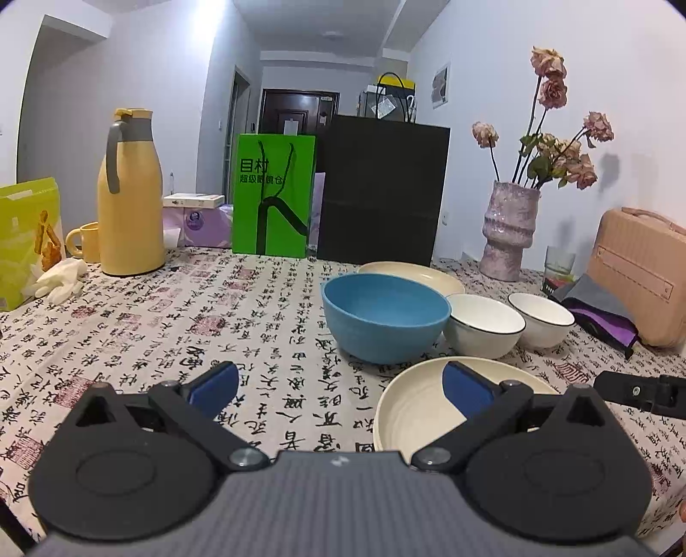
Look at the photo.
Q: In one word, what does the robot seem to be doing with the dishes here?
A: Sorting
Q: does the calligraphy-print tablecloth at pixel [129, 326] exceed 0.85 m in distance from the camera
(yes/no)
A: No
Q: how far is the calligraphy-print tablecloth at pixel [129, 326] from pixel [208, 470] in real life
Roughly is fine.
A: Approximately 0.4 m.
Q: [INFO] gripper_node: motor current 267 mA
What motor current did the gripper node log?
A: The gripper node logged a motor current of 267 mA.
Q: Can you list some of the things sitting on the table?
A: Bowls, a plate, a jug, a vase of flowers, bags
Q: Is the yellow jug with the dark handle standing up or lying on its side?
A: Standing upright
